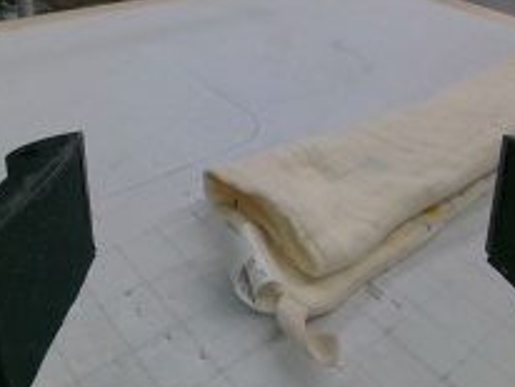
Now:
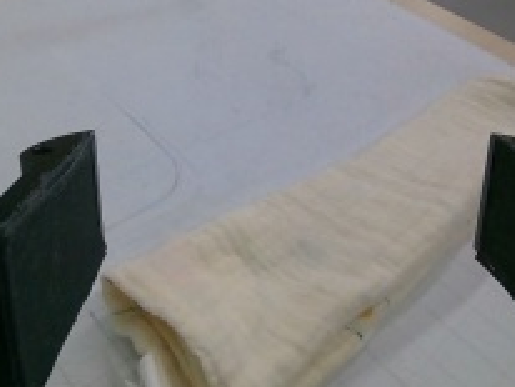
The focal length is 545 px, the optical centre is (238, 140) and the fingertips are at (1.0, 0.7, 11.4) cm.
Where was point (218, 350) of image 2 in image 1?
[304, 214]
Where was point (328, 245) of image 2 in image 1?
[393, 159]
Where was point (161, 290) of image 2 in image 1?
[253, 177]
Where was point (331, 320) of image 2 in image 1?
[399, 205]
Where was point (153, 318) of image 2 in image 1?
[246, 200]
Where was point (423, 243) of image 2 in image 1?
[480, 153]
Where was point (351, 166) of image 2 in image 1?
[411, 109]
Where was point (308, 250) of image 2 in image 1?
[375, 163]
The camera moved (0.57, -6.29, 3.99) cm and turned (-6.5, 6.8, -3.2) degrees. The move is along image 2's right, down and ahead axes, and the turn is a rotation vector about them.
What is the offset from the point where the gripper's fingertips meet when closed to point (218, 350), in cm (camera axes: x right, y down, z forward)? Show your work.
Match in image 1: (304, 214)
Lens distortion: small
With the camera's turn undone = (304, 214) rotated by (6.5, -6.8, 3.2) degrees = (236, 153)
Disparity in y = 153 - 350 = -197 px
Pixels from centre = 153 - 140 = 13 px
Depth = (focal length * move down - pixels from centre * move ahead) / disparity = (545 * (-6.29) - 13 * 3.99) / (-197) = (-3428.05 - 51.87) / (-197) = -3479.92 / (-197) = 17.7 cm
Right of the camera = (x - centre x) * depth / focal length = (218 - 238) * 17.7 / 545 = -0.6 cm
Down from the camera = (y - centre y) * depth / focal length = (350 - 140) * 17.7 / 545 = 6.8 cm
Offset = (right, down, depth) - fingertips = (-0.6, 6.8, 17.7) - (1.0, 0.7, 11.4) = (-1.6, 6.1, 6.3) cm
Would the fingertips close on that exact spot? no
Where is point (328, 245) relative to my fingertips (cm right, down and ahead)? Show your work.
Match in image 1: (393, 159)
Lens distortion: small
With the camera's turn undone = (393, 159) rotated by (6.5, -6.8, 3.2) degrees = (326, 104)
Disparity in y = 104 - 245 = -141 px
Pixels from centre = 104 - 140 = -36 px
Depth = (focal length * move down - pixels from centre * move ahead) / disparity = (545 * (-6.29) - (-36) * 3.99) / (-141) = (-3428.05 - (-143.64)) / (-141) = -3284.41 / (-141) = 23.3 cm
Right of the camera = (x - centre x) * depth / focal length = (328 - 238) * 23.3 / 545 = 3.8 cm
Down from the camera = (y - centre y) * depth / focal length = (245 - 140) * 23.3 / 545 = 4.5 cm
Offset = (right, down, depth) - fingertips = (3.8, 4.5, 23.3) - (1.0, 0.7, 11.4) = (2.8, 3.8, 11.9) cm
Would the fingertips close on that exact spot? no
